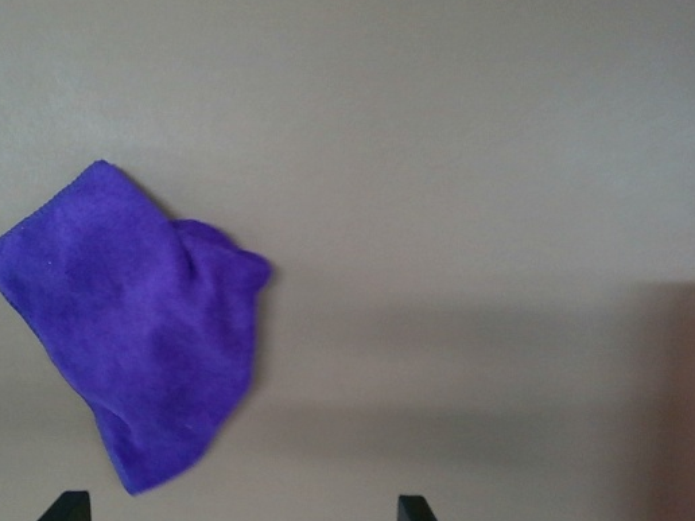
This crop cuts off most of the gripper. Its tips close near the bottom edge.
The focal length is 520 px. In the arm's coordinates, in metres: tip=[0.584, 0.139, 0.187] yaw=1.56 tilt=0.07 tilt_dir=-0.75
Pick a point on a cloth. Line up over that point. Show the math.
Cloth: pixel (139, 334)
Going straight down, the gripper lands at: (278, 353)
Offset right in the image ≈ -0.086 m
Offset up in the image ≈ 0.020 m
Image right, in the arm's axes = (cos(yaw), sin(yaw)) = (cos(1.56), sin(1.56)) = (0.011, 1.000)
Image up, in the arm's axes = (-sin(yaw), cos(yaw)) = (-1.000, 0.011)
Move = offset right · image right + offset up · image up = -0.086 · (0.011, 1.000) + 0.020 · (-1.000, 0.011) = (-0.021, -0.086) m
New position = tip + move = (0.584, 0.139) + (-0.021, -0.086) = (0.563, 0.053) m
Distance to move = √((-0.021)² + (-0.086)²) = 0.089 m
Lined up to begin with (within 0.02 m)? 0.089 ≥ 0.02, so no
